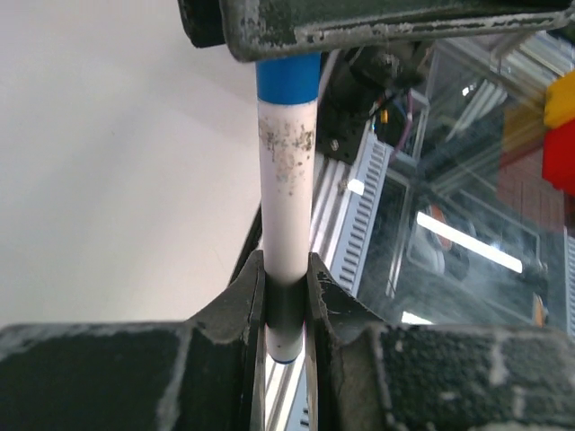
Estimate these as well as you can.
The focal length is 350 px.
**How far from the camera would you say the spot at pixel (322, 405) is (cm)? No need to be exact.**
approximately 7 centimeters

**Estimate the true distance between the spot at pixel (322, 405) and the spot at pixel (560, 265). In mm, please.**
approximately 632 millimeters

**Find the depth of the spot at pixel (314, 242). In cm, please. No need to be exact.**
approximately 41 centimeters

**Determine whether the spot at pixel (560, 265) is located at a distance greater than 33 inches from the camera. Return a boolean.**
false

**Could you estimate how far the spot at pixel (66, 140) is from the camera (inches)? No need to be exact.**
approximately 14 inches

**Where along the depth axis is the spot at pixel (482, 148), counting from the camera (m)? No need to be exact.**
approximately 0.57 meters

